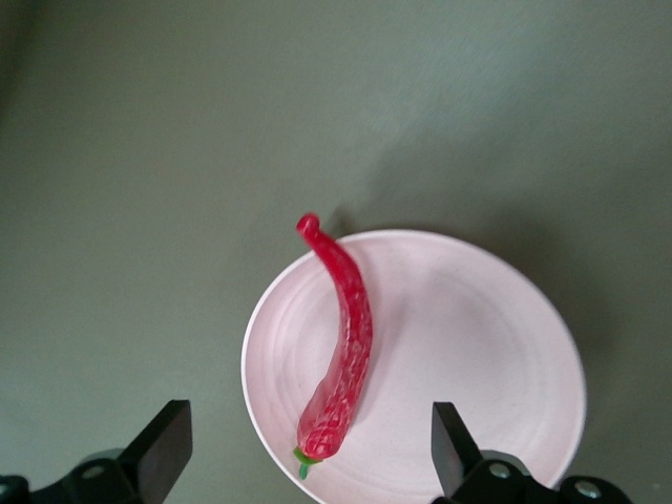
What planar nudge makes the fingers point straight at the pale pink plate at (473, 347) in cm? right 9 cm and up 0 cm
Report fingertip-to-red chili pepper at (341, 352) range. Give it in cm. 7 cm
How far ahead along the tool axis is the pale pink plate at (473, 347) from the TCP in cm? 8 cm
